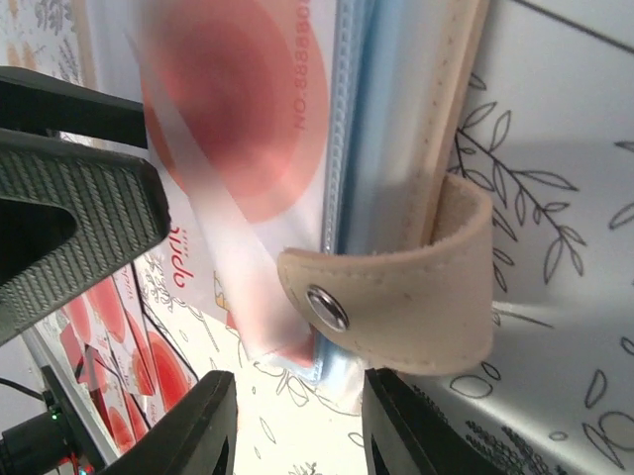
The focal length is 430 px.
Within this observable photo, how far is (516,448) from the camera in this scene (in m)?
0.078

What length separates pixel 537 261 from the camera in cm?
6.7

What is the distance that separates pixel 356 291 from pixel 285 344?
46 millimetres

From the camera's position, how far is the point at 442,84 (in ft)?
0.221

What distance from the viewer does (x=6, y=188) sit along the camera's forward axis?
69 millimetres

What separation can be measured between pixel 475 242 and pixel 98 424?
0.421 m

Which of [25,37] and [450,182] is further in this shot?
[25,37]

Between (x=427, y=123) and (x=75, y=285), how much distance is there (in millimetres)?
69

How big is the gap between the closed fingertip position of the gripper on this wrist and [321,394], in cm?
2.3

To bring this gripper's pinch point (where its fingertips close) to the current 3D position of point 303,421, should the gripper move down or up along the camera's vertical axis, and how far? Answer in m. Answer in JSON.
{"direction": "down", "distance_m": 0.021}

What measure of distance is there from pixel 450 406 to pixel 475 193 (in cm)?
4.5

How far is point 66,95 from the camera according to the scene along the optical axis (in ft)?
0.358

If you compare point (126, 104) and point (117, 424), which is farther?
point (117, 424)

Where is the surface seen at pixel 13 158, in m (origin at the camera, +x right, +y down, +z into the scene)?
(-0.050, -0.013, 0.067)

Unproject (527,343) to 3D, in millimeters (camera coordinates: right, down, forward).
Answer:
(35, 18, 72)

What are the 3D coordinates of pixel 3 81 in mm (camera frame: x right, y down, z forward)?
(-85, -42, 110)

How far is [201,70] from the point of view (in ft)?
0.308

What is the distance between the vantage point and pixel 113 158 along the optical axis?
70 mm

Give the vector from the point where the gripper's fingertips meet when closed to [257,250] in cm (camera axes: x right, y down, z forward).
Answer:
(-1.1, -3.2, 0.3)

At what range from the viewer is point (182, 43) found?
0.095 metres

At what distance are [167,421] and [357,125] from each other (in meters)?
0.058

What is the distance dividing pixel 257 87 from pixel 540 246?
0.059m

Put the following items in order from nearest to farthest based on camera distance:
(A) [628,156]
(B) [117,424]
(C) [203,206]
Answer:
(A) [628,156] < (C) [203,206] < (B) [117,424]

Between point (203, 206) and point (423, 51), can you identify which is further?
point (203, 206)

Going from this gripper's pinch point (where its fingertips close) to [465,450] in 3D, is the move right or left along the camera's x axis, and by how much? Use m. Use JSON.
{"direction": "right", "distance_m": 0.023}

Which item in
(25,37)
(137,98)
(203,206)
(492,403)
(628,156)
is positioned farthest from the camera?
(25,37)

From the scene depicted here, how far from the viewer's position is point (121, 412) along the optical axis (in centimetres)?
28.9
